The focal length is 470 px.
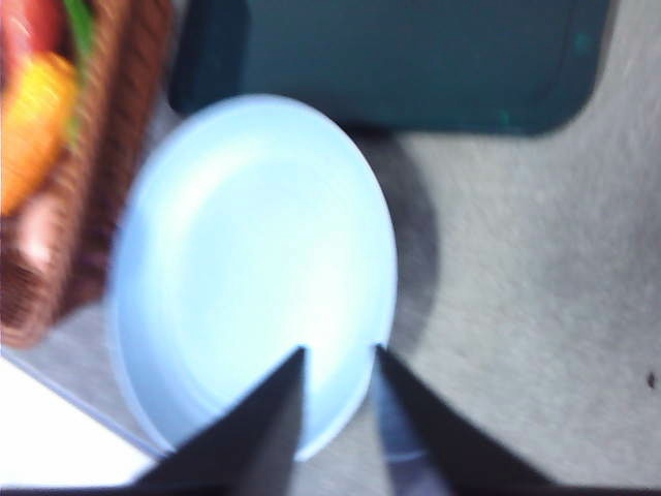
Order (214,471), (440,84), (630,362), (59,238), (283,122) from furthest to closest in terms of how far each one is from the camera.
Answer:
(59,238), (283,122), (440,84), (630,362), (214,471)

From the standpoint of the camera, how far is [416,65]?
23.0 cm

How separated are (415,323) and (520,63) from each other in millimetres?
124

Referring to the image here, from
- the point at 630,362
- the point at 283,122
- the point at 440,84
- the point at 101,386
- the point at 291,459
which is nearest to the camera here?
the point at 291,459

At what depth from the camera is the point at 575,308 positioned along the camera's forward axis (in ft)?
0.608

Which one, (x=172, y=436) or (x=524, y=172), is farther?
(x=172, y=436)

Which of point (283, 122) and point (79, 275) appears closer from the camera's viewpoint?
point (283, 122)

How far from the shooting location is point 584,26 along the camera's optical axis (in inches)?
7.52

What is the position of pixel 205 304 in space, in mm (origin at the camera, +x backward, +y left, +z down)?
(-285, 82, 35)

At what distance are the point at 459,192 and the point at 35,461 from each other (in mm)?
381

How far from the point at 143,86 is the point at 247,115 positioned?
11.5 centimetres

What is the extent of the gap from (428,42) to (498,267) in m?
0.114

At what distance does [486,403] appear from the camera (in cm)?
19.8

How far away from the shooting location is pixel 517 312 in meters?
0.196

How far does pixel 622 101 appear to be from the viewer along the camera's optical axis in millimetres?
186

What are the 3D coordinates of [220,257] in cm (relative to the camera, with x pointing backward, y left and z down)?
(-28.3, 7.2, 0.7)

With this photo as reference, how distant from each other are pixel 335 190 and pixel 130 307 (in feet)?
0.489

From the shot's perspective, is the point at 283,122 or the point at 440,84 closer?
the point at 440,84

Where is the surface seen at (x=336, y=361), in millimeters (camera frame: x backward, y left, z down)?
(-234, 2, 57)

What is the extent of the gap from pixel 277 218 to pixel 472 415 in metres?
0.142

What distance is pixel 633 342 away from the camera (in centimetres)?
17.4

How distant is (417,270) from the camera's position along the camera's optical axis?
22.0 centimetres

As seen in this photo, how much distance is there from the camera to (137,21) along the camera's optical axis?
30.8 cm
